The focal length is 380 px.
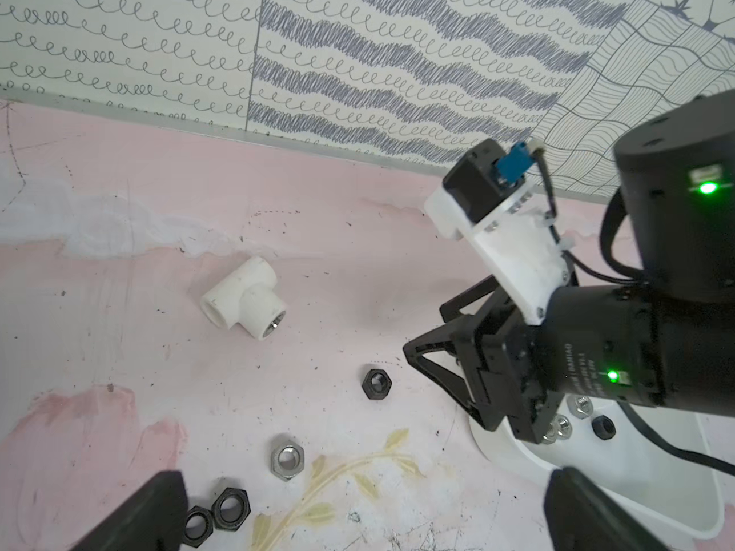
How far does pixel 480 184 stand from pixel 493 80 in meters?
0.369

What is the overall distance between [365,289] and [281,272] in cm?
8.8

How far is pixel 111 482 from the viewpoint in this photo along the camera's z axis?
25.3 centimetres

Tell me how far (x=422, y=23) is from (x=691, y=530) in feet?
1.678

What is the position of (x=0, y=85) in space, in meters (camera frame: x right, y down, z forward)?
(-0.381, -0.185, 0.397)

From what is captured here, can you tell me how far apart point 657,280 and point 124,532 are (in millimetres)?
197

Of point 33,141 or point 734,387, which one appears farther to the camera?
point 33,141

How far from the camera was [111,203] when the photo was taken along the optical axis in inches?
14.20

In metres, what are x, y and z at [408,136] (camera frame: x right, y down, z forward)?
(0.058, -0.185, 0.545)

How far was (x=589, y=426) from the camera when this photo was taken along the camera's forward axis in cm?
41.4

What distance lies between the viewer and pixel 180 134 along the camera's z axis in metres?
0.435

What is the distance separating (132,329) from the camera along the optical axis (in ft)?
1.013

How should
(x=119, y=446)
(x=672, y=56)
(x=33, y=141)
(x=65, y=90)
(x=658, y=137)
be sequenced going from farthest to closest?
(x=672, y=56) > (x=65, y=90) > (x=33, y=141) > (x=119, y=446) > (x=658, y=137)

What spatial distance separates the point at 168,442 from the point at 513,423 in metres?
0.236

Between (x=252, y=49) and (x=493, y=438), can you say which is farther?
(x=252, y=49)

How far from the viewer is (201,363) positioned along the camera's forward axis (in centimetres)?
31.2

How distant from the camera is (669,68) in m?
0.533

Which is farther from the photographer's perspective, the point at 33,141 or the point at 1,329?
the point at 33,141

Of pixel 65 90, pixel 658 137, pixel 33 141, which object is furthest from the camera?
pixel 65 90

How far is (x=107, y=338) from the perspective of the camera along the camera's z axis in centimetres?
29.9

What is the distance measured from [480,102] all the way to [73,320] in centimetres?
50.7

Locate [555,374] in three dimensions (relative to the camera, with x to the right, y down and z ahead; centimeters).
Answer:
(10.2, 5.0, 20.8)

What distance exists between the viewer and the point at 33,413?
0.258 metres
